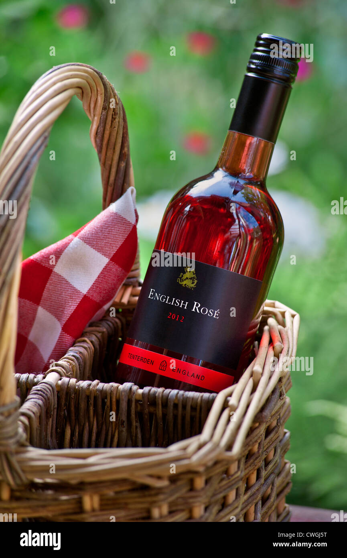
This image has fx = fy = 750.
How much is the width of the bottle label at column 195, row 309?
7.4 cm

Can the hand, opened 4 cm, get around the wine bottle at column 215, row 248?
no

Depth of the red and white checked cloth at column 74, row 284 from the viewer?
52.5 cm

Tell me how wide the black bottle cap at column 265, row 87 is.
3.0 cm

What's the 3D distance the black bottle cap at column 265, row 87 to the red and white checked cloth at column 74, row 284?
18.5 cm

